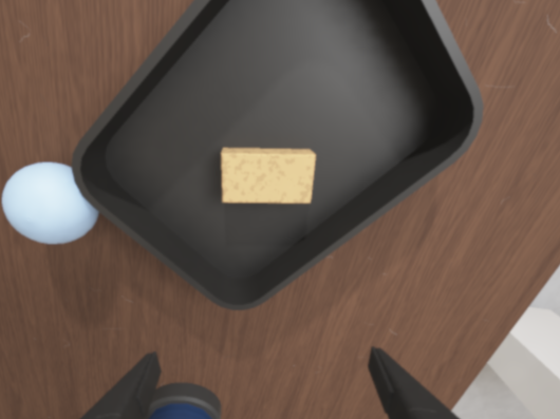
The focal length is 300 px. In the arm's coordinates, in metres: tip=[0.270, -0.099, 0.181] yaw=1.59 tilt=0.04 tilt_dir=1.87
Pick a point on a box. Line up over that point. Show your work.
Box: pixel (267, 175)
Spot straight below the gripper: (254, 219)
Gap right in the image ≈ 0.011 m
Gap up in the image ≈ 0.043 m
Image right, in the arm's axes = (cos(yaw), sin(yaw)) = (cos(1.59), sin(1.59)) = (-0.019, 1.000)
Image up, in the arm's axes = (-sin(yaw), cos(yaw)) = (-1.000, -0.019)
Move = gap right × image right + gap up × image up = 0.011 × (-0.019, 1.000) + 0.043 × (-1.000, -0.019) = (-0.043, 0.010) m
Target = tip + move = (0.270, -0.099) + (-0.043, 0.010) = (0.227, -0.089) m
Distance to move = √((-0.043)² + 0.010²) = 0.044 m
Lined up before the move (within 0.02 m)? 0.044 ≥ 0.02, so no
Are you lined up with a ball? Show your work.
Ball: pixel (48, 204)
Spot straight below the gripper: (254, 219)
Gap right in the image ≈ -0.129 m
Gap up in the image ≈ 0.038 m
Image right, in the arm's axes = (cos(yaw), sin(yaw)) = (cos(1.59), sin(1.59)) = (-0.019, 1.000)
Image up, in the arm's axes = (-sin(yaw), cos(yaw)) = (-1.000, -0.019)
Move = gap right × image right + gap up × image up = -0.129 × (-0.019, 1.000) + 0.038 × (-1.000, -0.019) = (-0.036, -0.130) m
Target = tip + move = (0.270, -0.099) + (-0.036, -0.130) = (0.234, -0.229) m
Distance to move = √((-0.036)² + (-0.130)²) = 0.135 m
Lined up (within 0.02 m)? 0.135 ≥ 0.02, so no
